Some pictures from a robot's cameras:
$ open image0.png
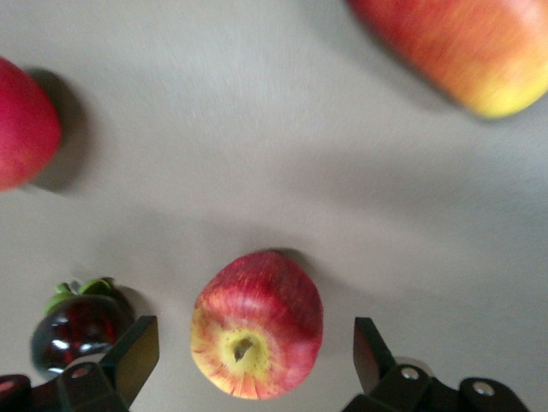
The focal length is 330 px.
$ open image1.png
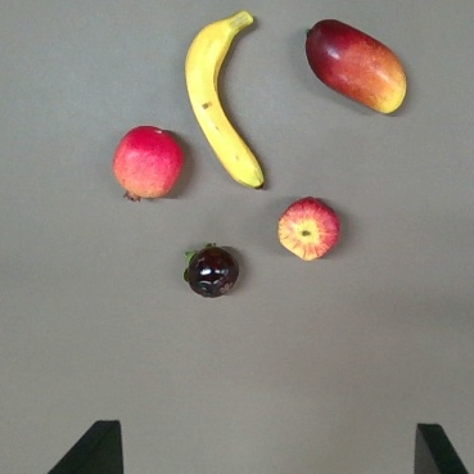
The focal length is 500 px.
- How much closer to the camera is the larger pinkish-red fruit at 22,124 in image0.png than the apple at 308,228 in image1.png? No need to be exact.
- 0.36 metres
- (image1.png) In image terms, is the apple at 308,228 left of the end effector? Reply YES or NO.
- NO
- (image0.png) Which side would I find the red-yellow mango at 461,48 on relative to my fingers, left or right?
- Right
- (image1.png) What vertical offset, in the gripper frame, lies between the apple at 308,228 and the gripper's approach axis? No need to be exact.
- 0.06 metres up
